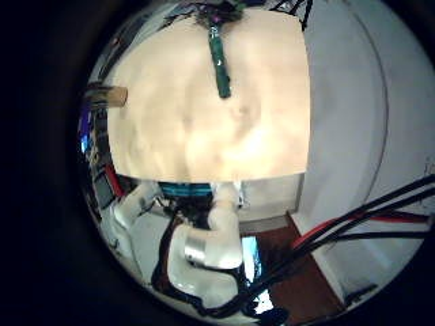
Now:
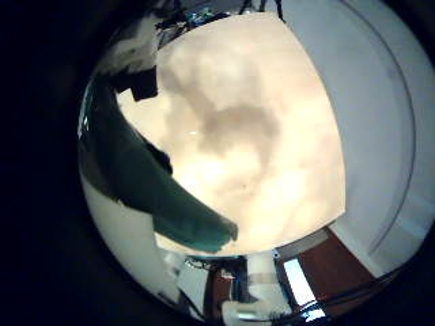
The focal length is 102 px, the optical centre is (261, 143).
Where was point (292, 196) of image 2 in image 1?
[265, 131]
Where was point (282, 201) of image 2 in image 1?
[256, 133]
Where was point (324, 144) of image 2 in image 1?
[295, 104]
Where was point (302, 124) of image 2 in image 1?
[284, 86]
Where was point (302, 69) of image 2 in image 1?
[296, 56]
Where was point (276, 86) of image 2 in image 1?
[275, 59]
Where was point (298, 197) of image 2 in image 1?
[268, 134]
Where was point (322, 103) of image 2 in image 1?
[302, 80]
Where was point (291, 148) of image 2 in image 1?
[272, 98]
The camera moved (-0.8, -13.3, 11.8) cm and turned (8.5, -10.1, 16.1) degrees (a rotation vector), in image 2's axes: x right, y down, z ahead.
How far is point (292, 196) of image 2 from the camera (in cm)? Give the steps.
In image 1: (265, 131)
Lens distortion: too large to triangulate
Estimated depth ≈ 23.2 cm
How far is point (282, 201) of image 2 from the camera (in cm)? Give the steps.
In image 1: (256, 133)
Lens distortion: too large to triangulate
Estimated depth ≈ 23.1 cm
